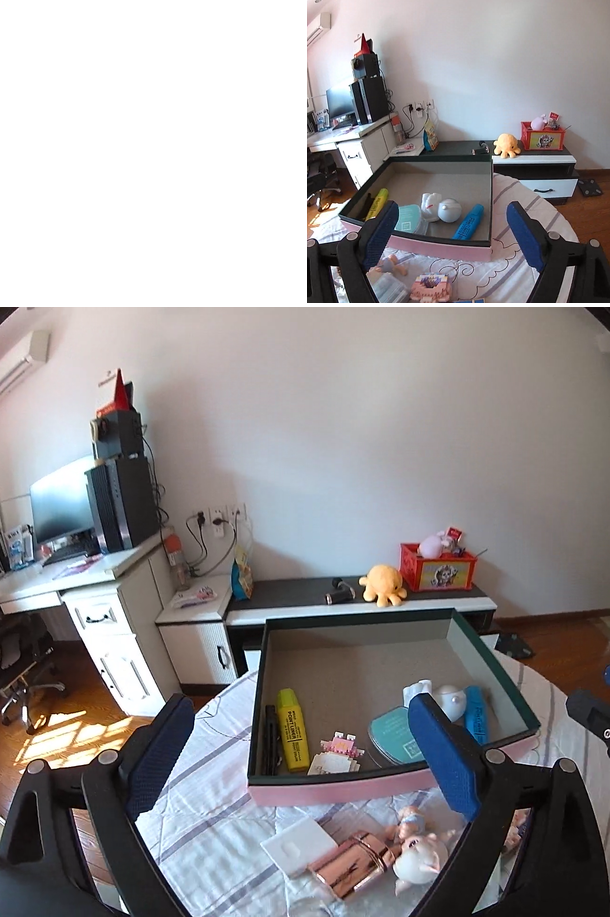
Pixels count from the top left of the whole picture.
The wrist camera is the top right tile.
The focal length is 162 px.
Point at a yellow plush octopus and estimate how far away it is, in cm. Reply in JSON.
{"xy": [507, 144], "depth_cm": 106.0}
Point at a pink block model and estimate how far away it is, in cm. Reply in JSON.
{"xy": [431, 288], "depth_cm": 15.8}
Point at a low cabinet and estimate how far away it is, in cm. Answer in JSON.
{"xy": [533, 160], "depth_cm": 100.1}
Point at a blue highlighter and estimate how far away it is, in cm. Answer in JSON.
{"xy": [468, 225], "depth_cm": 25.5}
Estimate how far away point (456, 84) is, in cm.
120.3
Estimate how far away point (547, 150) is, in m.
1.072
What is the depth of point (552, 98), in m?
1.074
